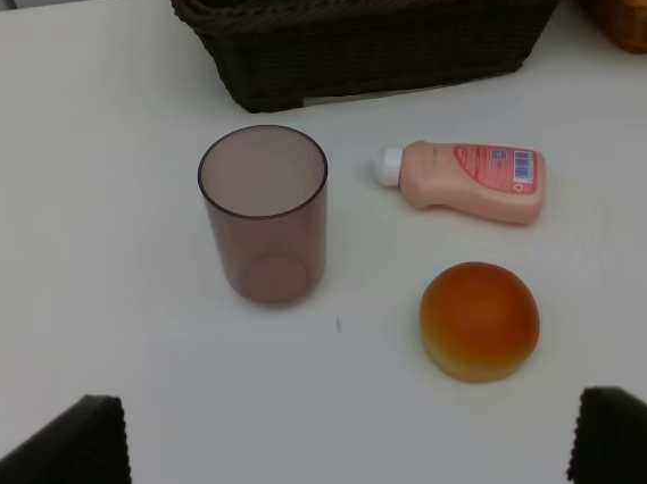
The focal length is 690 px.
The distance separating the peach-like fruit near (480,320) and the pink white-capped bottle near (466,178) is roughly 4 inches.
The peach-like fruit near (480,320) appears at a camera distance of 15 inches.
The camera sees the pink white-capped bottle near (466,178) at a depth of 18 inches.
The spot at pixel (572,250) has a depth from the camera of 18 inches.
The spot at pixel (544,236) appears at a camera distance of 18 inches.
